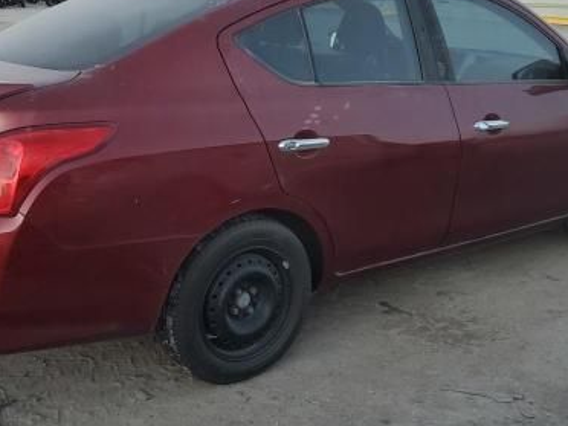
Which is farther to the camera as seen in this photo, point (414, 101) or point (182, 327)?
point (414, 101)

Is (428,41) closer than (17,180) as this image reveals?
No

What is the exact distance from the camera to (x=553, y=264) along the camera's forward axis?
4.74 metres

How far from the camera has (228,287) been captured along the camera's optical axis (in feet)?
10.1

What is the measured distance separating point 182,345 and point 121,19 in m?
1.39

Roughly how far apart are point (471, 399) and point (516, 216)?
135 cm

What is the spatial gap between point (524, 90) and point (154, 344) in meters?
2.31

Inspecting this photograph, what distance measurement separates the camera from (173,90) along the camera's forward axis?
112 inches

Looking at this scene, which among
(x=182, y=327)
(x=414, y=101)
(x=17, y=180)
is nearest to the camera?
(x=17, y=180)

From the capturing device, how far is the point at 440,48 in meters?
3.77

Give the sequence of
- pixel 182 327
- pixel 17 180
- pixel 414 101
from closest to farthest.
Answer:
pixel 17 180 → pixel 182 327 → pixel 414 101

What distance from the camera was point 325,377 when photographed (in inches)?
131

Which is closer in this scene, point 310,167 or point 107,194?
point 107,194

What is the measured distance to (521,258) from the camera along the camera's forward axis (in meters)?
4.83

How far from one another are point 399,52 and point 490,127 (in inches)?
24.4

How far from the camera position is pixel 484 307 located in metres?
4.08

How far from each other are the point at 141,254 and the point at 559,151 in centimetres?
256

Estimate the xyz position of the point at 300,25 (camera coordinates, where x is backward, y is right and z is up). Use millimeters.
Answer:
(-3274, 68, 801)

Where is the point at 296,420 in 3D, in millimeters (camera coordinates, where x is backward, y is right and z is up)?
(-2998, 48, -787)

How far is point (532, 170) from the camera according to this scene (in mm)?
4163

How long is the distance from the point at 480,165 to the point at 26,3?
34.0 m

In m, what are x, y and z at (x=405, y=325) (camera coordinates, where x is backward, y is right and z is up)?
(-3.84, 0.59, -0.55)

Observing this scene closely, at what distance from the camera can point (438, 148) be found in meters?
3.64
